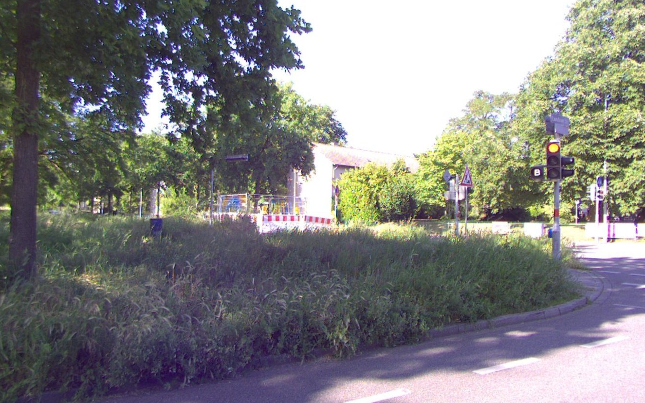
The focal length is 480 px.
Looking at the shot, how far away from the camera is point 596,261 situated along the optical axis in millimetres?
15642

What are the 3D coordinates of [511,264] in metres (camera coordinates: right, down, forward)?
(3.00, 0.97, 7.99)

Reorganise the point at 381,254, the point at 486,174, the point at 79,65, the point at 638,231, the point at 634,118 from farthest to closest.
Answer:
the point at 486,174
the point at 638,231
the point at 634,118
the point at 381,254
the point at 79,65

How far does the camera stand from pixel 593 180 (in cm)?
2910

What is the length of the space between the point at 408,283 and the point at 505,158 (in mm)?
28265

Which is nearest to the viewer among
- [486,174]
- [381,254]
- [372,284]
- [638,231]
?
[372,284]

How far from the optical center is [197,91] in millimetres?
7790

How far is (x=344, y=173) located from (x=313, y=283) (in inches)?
1701

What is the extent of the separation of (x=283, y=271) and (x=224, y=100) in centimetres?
260

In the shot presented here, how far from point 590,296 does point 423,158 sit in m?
34.0

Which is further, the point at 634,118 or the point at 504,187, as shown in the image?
the point at 504,187

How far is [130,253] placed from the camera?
8301 millimetres

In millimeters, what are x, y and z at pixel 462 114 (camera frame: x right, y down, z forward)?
(15587, -9380, 55665)

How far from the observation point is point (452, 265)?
7570 mm

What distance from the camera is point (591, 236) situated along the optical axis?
95.4ft

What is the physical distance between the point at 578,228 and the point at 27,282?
34.3 meters

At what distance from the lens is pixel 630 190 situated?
99.9 feet

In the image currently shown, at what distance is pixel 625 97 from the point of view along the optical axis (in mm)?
30111

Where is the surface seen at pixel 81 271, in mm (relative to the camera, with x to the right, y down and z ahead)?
(-3235, 900, 6158)

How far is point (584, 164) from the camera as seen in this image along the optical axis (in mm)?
30454

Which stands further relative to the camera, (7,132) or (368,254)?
(368,254)

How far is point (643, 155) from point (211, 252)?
27.4 m

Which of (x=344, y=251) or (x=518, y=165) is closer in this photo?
(x=344, y=251)
